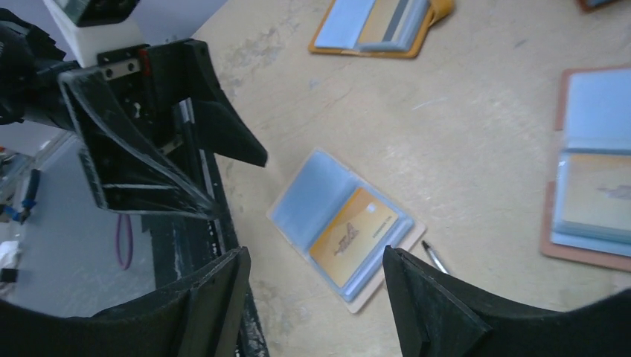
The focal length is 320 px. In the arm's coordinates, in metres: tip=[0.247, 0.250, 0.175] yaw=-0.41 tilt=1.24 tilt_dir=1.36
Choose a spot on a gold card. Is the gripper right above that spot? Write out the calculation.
Gold card: pixel (364, 219)
Spot straight below the gripper: (413, 272)
Gap right in the image ≈ -0.037 m
Gap up in the image ≈ 0.049 m
Image right, in the arm's axes = (cos(yaw), sin(yaw)) = (cos(-0.41), sin(-0.41)) = (0.917, -0.399)
Image up, in the arm's axes = (-sin(yaw), cos(yaw)) = (0.399, 0.917)
Move = gap right * image right + gap up * image up = -0.037 * (0.917, -0.399) + 0.049 * (0.399, 0.917) = (-0.014, 0.060) m
Goal = tip + move = (0.247, 0.250) + (-0.014, 0.060) = (0.233, 0.310) m
Length of the move = sqrt((-0.014)^2 + 0.060^2) = 0.062 m
Lined up (within 0.02 m)? 0.062 >= 0.02, so no
